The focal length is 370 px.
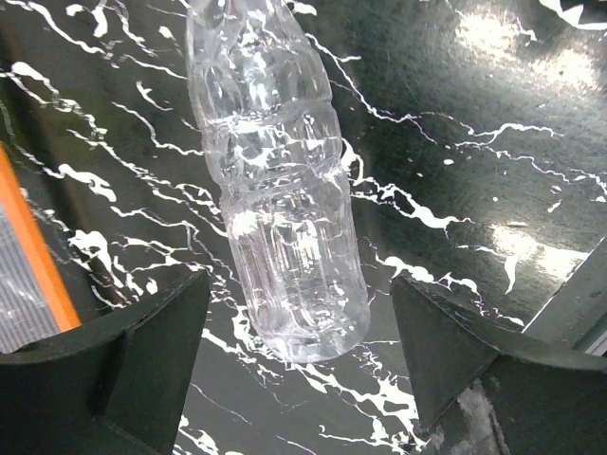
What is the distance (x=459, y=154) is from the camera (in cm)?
18.4

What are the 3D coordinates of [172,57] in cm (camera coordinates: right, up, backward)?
(-7.9, 10.3, -21.8)

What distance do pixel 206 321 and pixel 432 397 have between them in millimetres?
207

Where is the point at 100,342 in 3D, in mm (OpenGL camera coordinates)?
(-42, -23, -75)

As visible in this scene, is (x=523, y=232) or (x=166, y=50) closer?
(x=523, y=232)

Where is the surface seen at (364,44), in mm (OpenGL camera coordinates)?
(30, 93, -182)

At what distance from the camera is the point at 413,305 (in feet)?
0.401

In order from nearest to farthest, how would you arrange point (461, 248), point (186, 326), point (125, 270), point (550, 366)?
point (550, 366), point (186, 326), point (461, 248), point (125, 270)

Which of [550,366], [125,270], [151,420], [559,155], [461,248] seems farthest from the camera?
[125,270]

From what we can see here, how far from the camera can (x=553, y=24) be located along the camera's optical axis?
0.156 metres

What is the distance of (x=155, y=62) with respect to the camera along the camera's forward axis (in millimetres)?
222

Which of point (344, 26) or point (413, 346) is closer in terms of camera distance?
point (413, 346)

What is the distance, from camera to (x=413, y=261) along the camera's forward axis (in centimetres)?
21.1

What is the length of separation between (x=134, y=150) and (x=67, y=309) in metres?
0.148

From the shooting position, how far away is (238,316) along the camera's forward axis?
26.8 cm

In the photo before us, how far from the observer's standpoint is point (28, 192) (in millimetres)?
298

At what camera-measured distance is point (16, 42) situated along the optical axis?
0.252 meters

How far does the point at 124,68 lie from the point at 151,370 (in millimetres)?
208

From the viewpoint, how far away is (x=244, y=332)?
0.271 metres

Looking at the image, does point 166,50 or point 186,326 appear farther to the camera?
point 166,50

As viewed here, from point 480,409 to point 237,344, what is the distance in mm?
221

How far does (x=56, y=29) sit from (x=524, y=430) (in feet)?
1.028

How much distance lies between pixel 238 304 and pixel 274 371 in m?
0.058
